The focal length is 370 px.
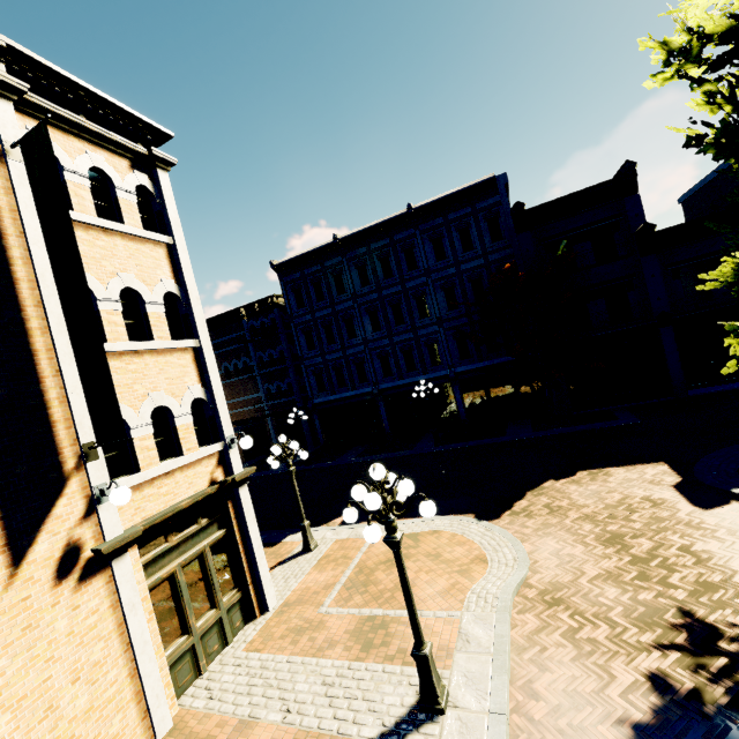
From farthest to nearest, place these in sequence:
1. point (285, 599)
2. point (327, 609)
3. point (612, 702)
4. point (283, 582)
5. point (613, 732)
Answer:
point (283, 582), point (285, 599), point (327, 609), point (612, 702), point (613, 732)

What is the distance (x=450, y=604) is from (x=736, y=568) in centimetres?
531

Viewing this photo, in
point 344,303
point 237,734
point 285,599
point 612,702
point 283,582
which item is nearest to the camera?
point 612,702

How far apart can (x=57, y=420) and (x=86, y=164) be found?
513cm

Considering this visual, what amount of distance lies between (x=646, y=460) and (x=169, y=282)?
49.9 ft

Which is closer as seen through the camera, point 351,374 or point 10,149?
point 10,149

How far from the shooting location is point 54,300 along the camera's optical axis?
6.15 m

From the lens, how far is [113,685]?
577 cm

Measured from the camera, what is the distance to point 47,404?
5.80 m

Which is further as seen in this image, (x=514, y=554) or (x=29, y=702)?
(x=514, y=554)

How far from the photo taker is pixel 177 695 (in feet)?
22.5

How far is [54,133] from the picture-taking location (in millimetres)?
6918

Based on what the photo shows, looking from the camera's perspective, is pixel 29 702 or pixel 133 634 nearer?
pixel 29 702

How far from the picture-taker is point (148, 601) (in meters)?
6.59

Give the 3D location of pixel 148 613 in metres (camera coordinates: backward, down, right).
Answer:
(-6.54, 4.32, -3.92)

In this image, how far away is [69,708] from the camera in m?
5.24

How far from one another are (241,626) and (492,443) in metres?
13.4

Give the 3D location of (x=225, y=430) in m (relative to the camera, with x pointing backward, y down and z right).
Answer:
(-8.88, 1.46, -3.45)

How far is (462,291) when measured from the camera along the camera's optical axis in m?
21.5

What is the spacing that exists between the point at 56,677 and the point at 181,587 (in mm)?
2261

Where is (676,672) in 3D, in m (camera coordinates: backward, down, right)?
(-5.27, 4.32, 4.37)

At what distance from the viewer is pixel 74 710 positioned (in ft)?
17.3

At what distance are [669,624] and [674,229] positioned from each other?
17800 millimetres
